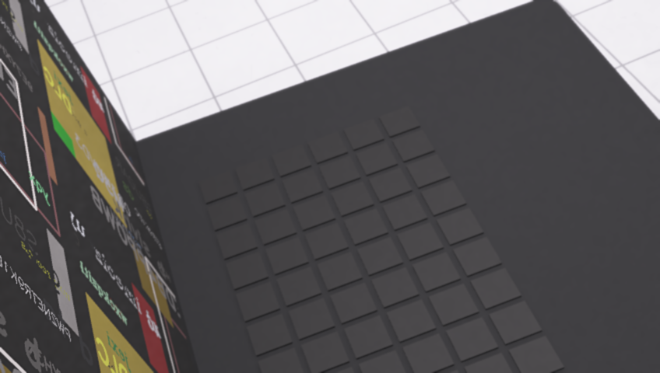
Measured from the camera, the spot at (x=185, y=328) is 17.2 inches away.
Between the spot at (x=5, y=66) and the spot at (x=363, y=134), the distance is 8.1 inches.
The depth of the spot at (x=251, y=15) is 23.9 inches.
